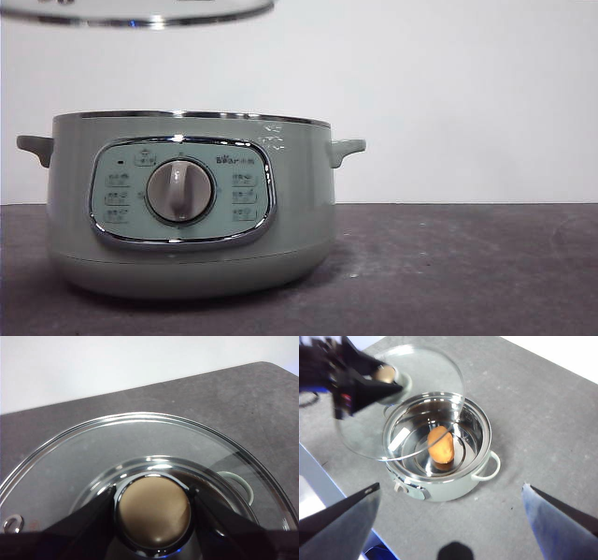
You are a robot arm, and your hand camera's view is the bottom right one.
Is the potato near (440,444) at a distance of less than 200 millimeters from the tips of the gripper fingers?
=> Nope.
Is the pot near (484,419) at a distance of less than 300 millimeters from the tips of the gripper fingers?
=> Nope.
